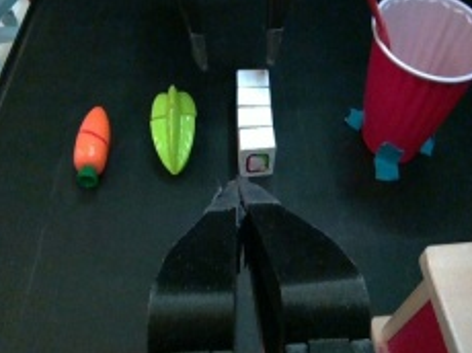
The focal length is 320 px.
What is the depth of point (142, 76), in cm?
42.3
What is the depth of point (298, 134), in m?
0.366
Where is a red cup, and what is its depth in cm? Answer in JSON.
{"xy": [438, 42], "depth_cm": 31.8}
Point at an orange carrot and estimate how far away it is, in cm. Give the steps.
Position in the image: (93, 140)
Edge pixels: (77, 144), (107, 149)
Apparent size = √((107 - 77)² + (149 - 144)²) = 30 px
Physical size ≈ 3.0 cm
Distance = focal length × physical size / apparent size = 320 × 3.0 / 30 = 32.0 cm
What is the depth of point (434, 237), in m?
0.303
